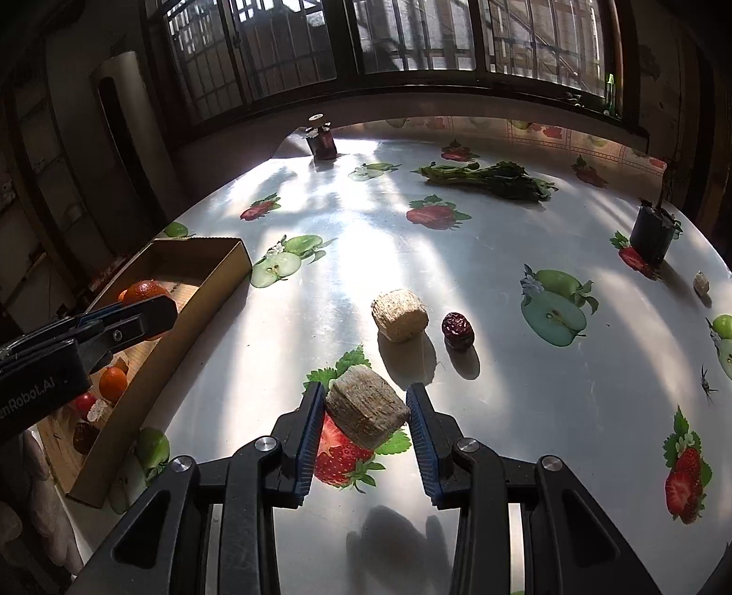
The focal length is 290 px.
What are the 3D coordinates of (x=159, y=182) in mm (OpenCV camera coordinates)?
(-1329, -775, 1395)

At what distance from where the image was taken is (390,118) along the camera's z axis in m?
1.08

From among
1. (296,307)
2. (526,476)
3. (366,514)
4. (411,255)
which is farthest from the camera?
(411,255)

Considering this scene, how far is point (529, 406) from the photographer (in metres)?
0.15

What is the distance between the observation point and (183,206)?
1.64m

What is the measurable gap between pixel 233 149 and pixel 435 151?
1447 millimetres

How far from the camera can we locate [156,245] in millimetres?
333

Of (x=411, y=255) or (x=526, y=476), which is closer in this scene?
(x=526, y=476)

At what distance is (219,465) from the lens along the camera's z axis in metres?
0.06

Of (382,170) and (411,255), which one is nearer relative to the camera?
(411,255)

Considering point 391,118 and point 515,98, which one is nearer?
point 515,98

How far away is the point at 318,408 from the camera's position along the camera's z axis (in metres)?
0.10

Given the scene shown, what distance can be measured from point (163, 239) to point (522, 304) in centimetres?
43.0

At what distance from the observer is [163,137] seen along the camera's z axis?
1370 millimetres

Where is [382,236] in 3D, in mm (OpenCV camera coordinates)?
(17, -64, 297)

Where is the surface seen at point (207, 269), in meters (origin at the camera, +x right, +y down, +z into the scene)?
(-0.187, -0.036, 0.302)

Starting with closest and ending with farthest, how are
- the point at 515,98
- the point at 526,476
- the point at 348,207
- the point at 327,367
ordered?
the point at 526,476
the point at 327,367
the point at 348,207
the point at 515,98

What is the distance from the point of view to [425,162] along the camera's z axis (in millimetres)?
464

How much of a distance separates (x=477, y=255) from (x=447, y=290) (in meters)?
0.06

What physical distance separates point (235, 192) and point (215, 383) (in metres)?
0.42

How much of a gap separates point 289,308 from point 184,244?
0.19 meters

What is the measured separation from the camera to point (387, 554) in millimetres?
100

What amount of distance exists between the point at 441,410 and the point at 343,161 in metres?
0.51
